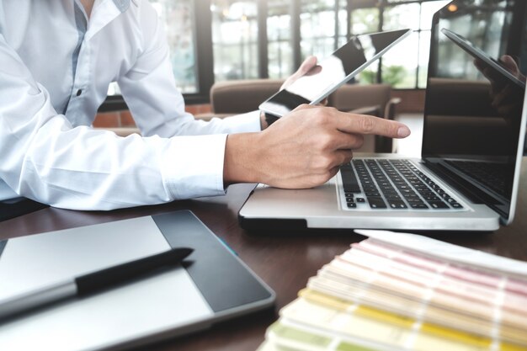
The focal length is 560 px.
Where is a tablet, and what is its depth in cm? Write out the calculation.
Pixel: (333, 71)
Endpoints: (266, 112), (409, 29)
Span in pixels = √((409 − 266)² + (112 − 29)²) = 165 px
Actual span ≈ 21.7 cm
Depth = focal length × actual span / span in pixels = 560 × 21.7 / 165 = 73.6 cm
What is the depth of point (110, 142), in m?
0.60
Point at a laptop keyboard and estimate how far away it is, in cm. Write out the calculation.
Pixel: (391, 187)
Endpoints: (342, 178), (462, 205)
Span in pixels = √((462 − 342)² + (205 − 178)²) = 123 px
Actual span ≈ 12.6 cm
Depth = focal length × actual span / span in pixels = 560 × 12.6 / 123 = 57.4 cm
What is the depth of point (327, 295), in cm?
37.0
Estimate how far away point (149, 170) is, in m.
0.59
